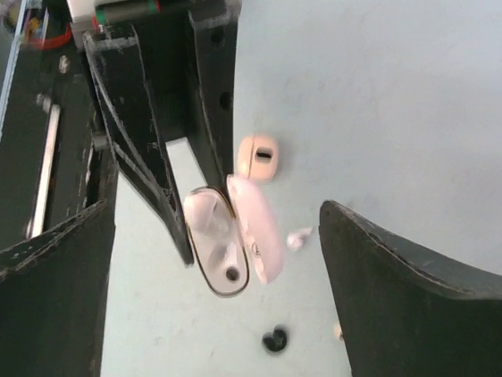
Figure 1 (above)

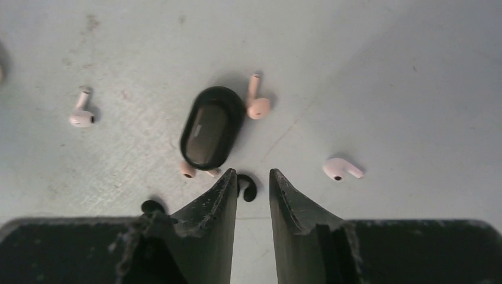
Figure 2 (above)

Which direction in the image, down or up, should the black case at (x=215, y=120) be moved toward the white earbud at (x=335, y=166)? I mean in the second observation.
Down
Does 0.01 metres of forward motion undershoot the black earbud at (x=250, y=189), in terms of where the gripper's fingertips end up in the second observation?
Yes
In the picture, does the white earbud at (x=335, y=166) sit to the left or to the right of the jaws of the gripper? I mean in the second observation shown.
Right
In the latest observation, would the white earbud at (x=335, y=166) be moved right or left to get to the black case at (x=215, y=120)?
Left
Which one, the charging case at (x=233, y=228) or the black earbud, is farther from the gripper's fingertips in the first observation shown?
The black earbud
